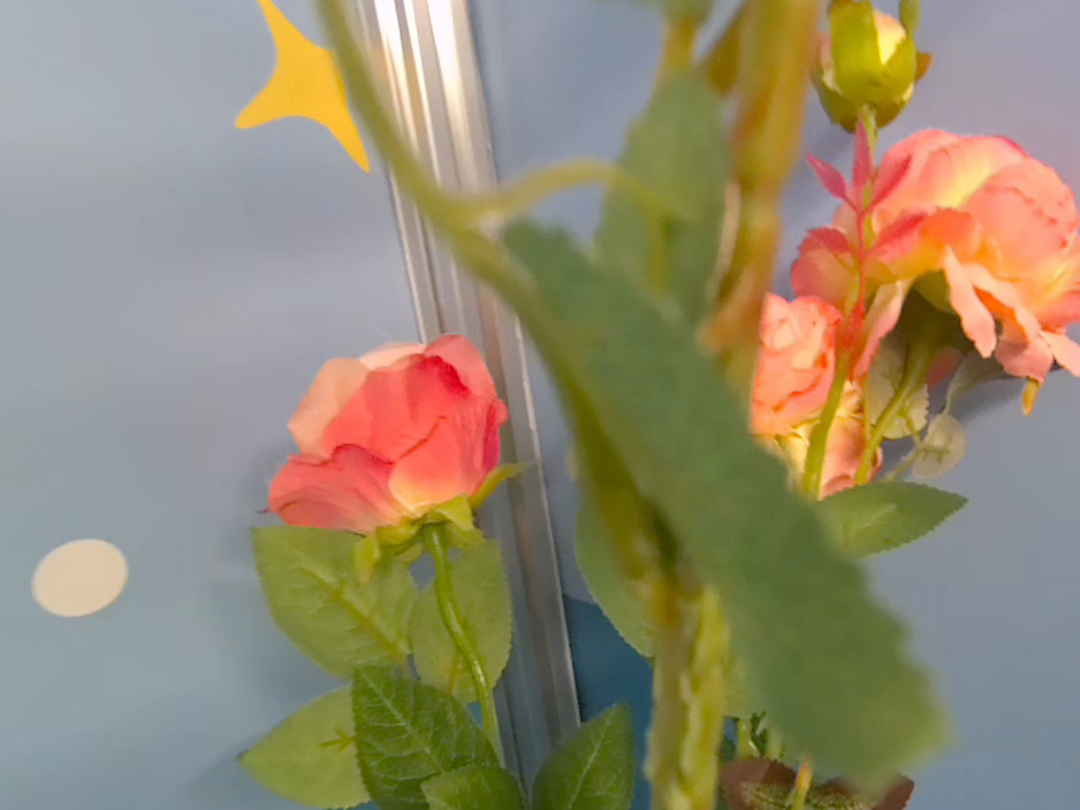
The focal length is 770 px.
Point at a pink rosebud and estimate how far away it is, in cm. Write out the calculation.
Location: (398, 414)
Edge pixels: (287, 462), (504, 406)
Apparent size = sqrt((504 - 287)^2 + (462 - 406)^2) = 224 px
True size ≈ 7.4 cm
Distance = focal length * true size / apparent size = 770 * 7.4 / 224 = 25.4 cm
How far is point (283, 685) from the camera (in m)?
0.323
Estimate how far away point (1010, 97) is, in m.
0.222
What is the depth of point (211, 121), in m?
0.284
